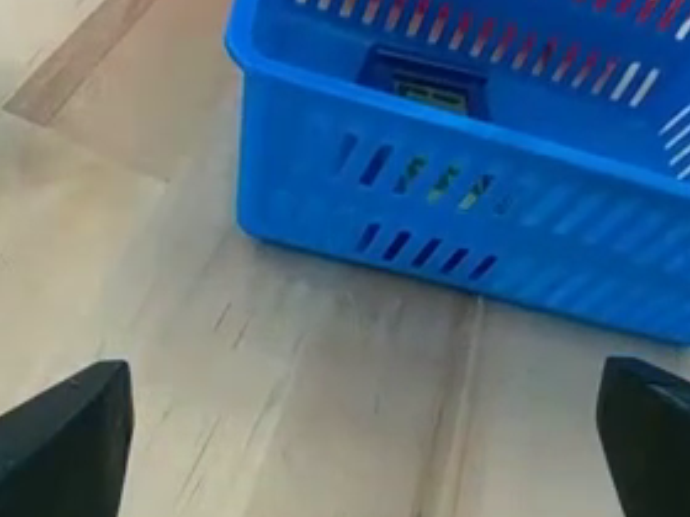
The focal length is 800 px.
Prompt: State how much farther from the camera the spot at 570,139 is than the spot at 43,368.
Response: about 3.9 inches

Prompt: State how much farther from the camera the spot at 363,82 is than the spot at 171,355.
Response: about 2.4 inches

Prompt: State how much farther from the camera the spot at 563,456 is than the blue tray seen at 585,171.
Response: about 1.1 inches

